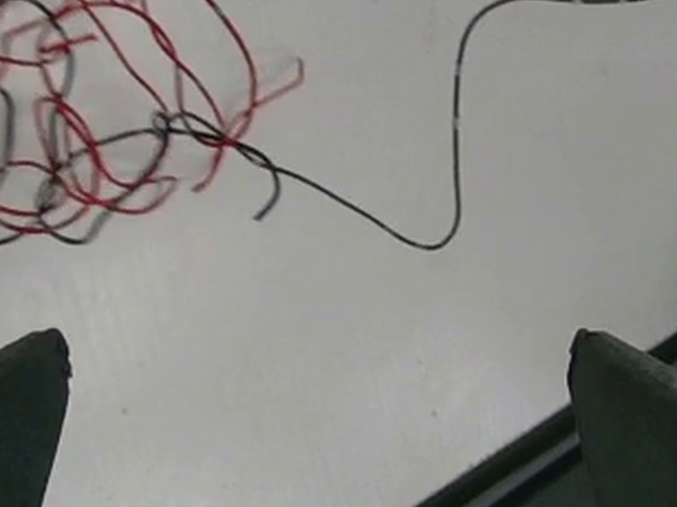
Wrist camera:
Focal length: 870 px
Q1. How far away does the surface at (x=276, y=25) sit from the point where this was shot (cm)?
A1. 30 cm from the camera.

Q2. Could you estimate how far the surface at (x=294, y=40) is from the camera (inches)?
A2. I'd say 12 in.

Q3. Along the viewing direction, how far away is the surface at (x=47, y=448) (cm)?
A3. 14 cm.

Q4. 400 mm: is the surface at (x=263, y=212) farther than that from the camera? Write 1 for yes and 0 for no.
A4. 0

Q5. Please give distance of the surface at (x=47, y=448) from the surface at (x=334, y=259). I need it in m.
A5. Around 0.21 m.

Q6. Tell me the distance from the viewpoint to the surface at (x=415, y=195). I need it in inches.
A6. 14 in from the camera.

